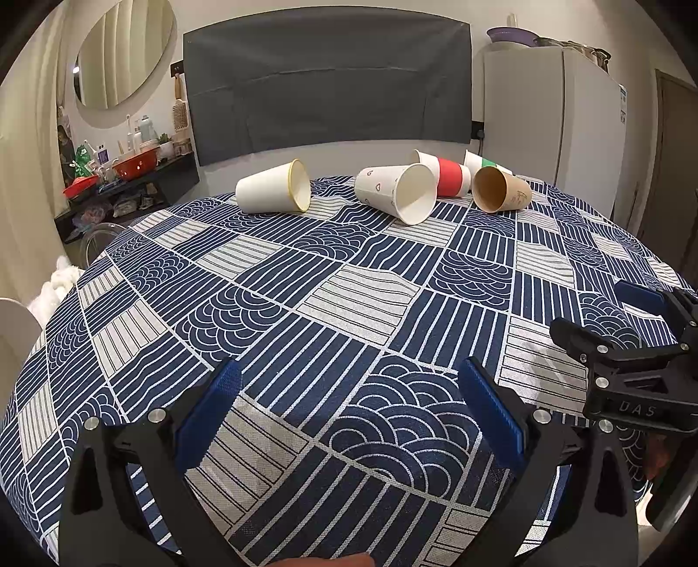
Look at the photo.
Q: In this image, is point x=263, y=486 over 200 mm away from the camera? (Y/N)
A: N
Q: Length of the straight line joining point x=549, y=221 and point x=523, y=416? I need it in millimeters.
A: 411 mm
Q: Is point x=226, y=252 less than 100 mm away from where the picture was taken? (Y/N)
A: N
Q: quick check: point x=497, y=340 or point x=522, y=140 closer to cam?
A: point x=497, y=340
